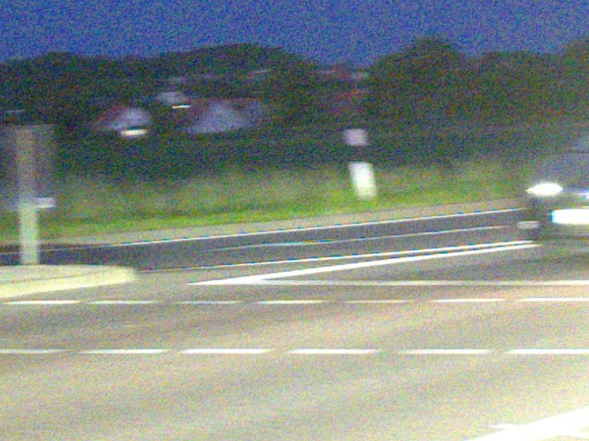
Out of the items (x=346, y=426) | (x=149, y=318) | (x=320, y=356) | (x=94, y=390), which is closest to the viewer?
(x=346, y=426)

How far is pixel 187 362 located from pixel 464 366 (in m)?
1.78

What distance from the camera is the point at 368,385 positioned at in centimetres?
1569

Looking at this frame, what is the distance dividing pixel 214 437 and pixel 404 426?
925mm

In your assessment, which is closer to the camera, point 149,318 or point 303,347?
point 303,347

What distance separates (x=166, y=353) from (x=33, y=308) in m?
4.12

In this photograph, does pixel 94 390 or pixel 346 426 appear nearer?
pixel 346 426

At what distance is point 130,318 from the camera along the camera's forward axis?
814 inches

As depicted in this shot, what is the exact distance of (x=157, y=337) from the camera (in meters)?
19.1

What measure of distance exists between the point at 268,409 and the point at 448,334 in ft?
13.4

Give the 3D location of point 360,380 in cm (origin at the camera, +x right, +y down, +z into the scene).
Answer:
(37, 89, 1590)

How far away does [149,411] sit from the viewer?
14.6 m

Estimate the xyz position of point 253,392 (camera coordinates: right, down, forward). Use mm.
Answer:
(-219, 930, 15433)

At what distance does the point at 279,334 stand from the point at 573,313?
2200 millimetres

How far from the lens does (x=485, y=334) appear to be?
1856cm

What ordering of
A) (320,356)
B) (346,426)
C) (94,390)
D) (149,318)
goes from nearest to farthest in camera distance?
(346,426) < (94,390) < (320,356) < (149,318)

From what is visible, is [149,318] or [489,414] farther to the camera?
[149,318]

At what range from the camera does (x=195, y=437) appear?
44.4 feet

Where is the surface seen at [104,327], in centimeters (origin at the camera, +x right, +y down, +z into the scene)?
(-133, 75, 1998)

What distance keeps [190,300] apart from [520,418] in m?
8.83

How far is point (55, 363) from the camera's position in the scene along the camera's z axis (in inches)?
687

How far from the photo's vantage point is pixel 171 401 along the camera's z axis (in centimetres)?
1525

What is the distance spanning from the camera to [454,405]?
1477 cm
